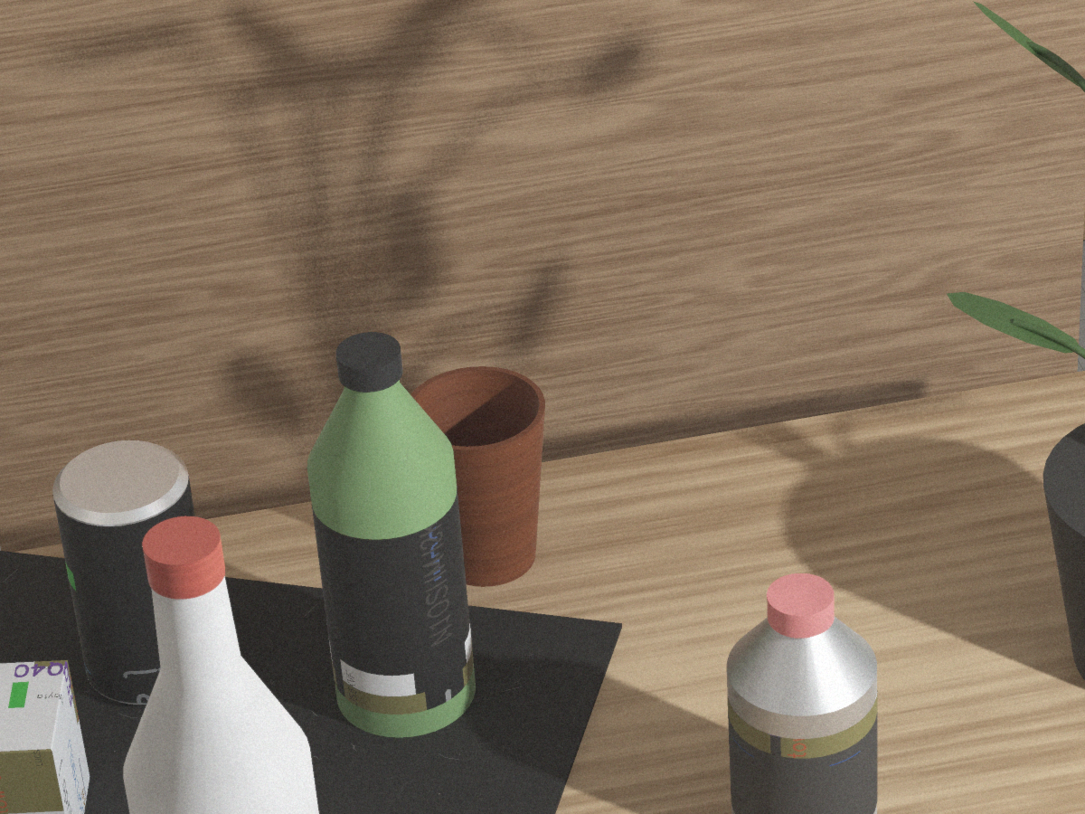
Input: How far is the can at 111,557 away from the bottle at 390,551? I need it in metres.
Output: 0.14 m
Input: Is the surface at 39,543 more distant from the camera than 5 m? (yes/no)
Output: No
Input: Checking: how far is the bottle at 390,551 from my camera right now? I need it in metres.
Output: 1.54 m
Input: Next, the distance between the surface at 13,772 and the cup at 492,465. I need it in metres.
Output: 0.29 m
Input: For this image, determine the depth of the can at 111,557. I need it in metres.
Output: 1.58 m
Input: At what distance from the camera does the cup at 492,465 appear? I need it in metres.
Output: 1.65 m
